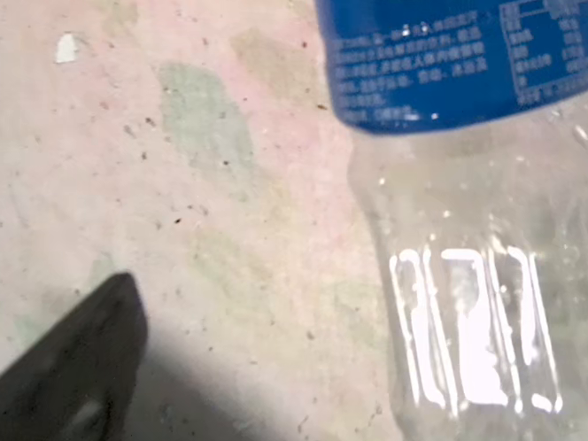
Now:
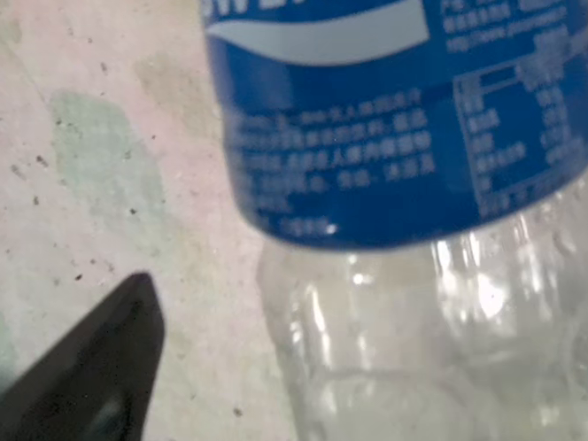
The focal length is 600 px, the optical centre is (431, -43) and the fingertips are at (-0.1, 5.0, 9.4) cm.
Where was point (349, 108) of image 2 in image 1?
[426, 26]
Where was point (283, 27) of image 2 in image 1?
out of view
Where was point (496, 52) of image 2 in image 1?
out of view
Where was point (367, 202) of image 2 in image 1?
[438, 93]
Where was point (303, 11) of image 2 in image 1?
out of view
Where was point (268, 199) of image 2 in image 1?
[366, 97]
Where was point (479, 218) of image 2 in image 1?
[517, 106]
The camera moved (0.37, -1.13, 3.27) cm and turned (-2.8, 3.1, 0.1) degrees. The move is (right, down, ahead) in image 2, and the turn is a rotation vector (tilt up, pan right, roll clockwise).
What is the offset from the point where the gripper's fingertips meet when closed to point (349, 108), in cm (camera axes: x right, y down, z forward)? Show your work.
Match in image 1: (426, 26)
Lens distortion: small
With the camera's turn undone = (426, 26) rotated by (2.8, -3.1, -0.1) degrees = (394, -3)
Disparity in y = -3 - 108 = -111 px
Pixels from centre = -3 - (-43) = 40 px
Depth = (focal length × move down - pixels from centre × move ahead) / disparity = (600 × (-1.13) - 40 × 3.27) / (-111) = (-678 - 130.8) / (-111) = -808.8 / (-111) = 7.3 cm
Right of the camera = (x - centre x) × depth / focal length = (349 - 431) × 7.3 / 600 = -1.0 cm
Down from the camera = (y - centre y) × depth / focal length = (108 - (-43)) × 7.3 / 600 = 1.8 cm
From the fingertips = (right, down, depth) - fingertips = (-1.0, 1.8, 7.3) - (-0.1, 5.0, 9.4) = (-0.9, -3.2, -2.1) cm
If I closed now, would that point be between the fingertips? no
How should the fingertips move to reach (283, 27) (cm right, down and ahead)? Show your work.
Match in image 1: out of view, so can't triangulate
Depth ≈ 7.7 cm
Right of the camera = (x - centre x) × depth / focal length = (283 - 431) × 7.7 / 600 = -1.9 cm
Down from the camera = (y - centre y) × depth / focal length = (27 - (-43)) × 7.7 / 600 = 0.9 cm
From the fingertips = (right, down, depth) - fingertips = (-1.9, 0.9, 7.7) - (-0.1, 5.0, 9.4) = (-1.8, -4.1, -1.7) cm
If I closed now, would that point be between the fingertips? no
